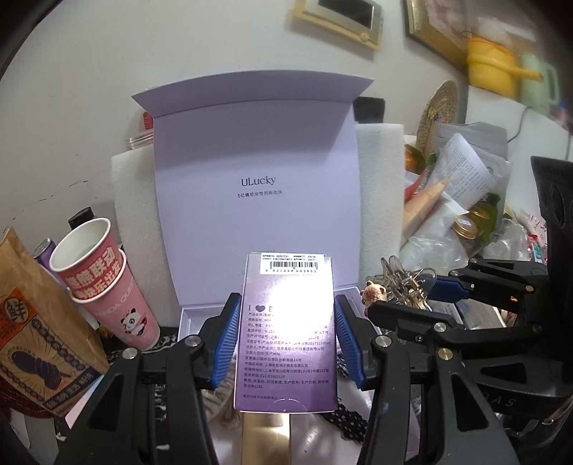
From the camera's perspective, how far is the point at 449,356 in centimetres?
5.8

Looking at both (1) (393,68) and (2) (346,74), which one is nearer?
(2) (346,74)

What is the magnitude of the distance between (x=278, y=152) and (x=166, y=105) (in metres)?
0.128

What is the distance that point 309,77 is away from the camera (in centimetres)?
15.7

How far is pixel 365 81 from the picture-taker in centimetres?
15.9

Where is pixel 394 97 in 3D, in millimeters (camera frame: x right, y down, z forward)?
(308, -408, 464)

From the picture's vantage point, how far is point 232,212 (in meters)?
0.219

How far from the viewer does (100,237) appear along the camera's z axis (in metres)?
0.183

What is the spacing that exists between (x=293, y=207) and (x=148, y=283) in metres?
0.200

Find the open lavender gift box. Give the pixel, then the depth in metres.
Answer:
(256, 200), 0.220 metres

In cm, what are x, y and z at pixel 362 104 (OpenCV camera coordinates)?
(9.0, -16.0, 20.7)

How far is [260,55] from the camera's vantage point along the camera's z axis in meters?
0.306

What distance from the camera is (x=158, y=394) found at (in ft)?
0.625

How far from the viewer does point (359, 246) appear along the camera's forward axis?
250 mm

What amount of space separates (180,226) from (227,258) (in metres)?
0.062

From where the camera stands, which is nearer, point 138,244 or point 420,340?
point 420,340

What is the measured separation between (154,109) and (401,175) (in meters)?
0.280

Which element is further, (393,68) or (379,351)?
(393,68)
